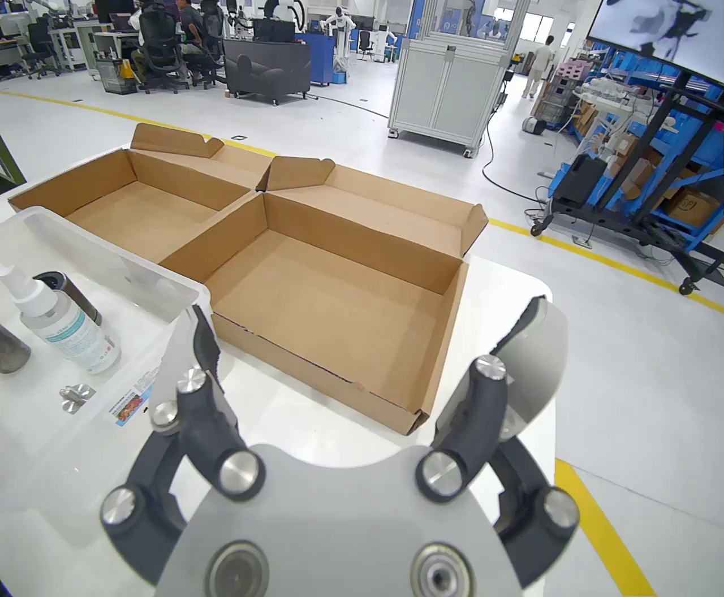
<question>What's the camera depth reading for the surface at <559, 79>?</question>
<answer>284cm</answer>
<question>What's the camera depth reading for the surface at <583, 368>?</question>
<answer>100cm</answer>
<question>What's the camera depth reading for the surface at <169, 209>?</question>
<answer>47cm</answer>
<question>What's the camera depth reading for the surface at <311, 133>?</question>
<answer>246cm</answer>
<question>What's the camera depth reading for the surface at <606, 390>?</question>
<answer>94cm</answer>
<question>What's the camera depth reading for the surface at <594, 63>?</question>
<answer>249cm</answer>
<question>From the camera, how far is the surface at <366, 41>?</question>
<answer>505cm</answer>
